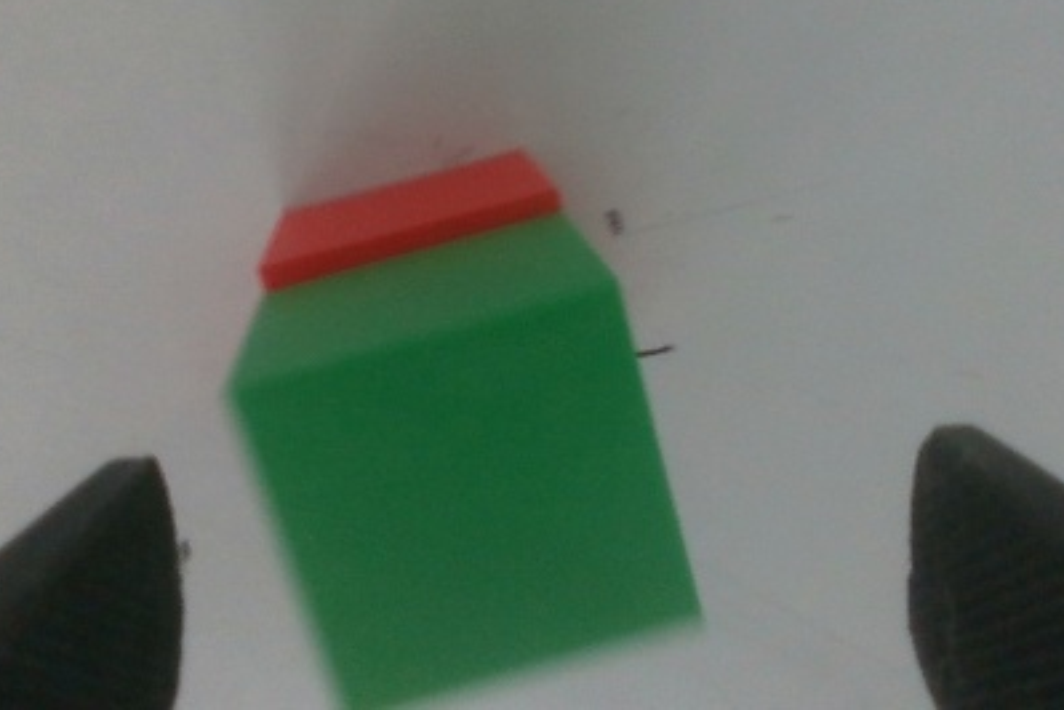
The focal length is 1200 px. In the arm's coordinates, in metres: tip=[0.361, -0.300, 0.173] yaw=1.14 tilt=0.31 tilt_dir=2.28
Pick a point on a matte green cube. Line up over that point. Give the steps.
Matte green cube: at (441, 393)
Where the gripper would land: (525, 444)
Error right in the image ≈ -0.010 m
Error up in the image ≈ 0.007 m
Image right, in the arm's axes = (cos(yaw), sin(yaw)) = (cos(1.14), sin(1.14)) = (0.418, 0.909)
Image up, in the arm's axes = (-sin(yaw), cos(yaw)) = (-0.909, 0.418)
Move = error right × image right + error up × image up = -0.010 × (0.418, 0.909) + 0.007 × (-0.909, 0.418) = (-0.011, -0.006) m
New position = tip + move = (0.361, -0.300) + (-0.011, -0.006) = (0.350, -0.306) m
Distance to move = √((-0.011)² + (-0.006)²) = 0.013 m
Lined up before moving (within 0.02 m)? 0.013 < 0.02, so yes
